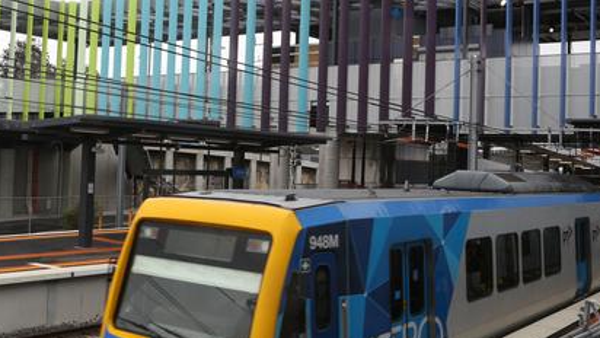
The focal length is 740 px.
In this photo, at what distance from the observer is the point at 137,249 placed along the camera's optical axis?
7.51m

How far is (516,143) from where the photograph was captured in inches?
1432

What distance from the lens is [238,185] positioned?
2664 cm

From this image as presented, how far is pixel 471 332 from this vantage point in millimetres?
9637

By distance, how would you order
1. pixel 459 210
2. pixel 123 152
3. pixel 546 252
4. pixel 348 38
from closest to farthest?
pixel 459 210 < pixel 546 252 < pixel 123 152 < pixel 348 38

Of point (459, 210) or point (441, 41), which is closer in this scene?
point (459, 210)

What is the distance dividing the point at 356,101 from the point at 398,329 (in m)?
27.8

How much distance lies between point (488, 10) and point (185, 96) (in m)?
16.5

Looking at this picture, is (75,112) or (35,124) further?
(75,112)

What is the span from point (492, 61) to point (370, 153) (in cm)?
880

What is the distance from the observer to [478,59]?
2441 cm

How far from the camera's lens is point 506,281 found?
10.6 metres

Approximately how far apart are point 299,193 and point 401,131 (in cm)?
2620

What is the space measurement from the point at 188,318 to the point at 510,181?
310 inches

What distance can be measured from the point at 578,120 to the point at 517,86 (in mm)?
6459

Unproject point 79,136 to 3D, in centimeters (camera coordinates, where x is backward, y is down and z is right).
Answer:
(-2234, -101, -677)

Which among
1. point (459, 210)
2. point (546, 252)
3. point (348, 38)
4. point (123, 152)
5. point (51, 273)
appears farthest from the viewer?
point (348, 38)

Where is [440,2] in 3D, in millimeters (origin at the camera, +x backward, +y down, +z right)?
(-37465, -8272, 6953)

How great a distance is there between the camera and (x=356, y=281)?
7.34 meters

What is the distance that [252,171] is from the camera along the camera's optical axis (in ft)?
170

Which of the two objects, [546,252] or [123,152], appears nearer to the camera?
[546,252]

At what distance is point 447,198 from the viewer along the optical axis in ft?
32.1

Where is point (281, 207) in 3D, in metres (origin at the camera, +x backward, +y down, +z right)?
(-6.91, 0.36, -0.17)
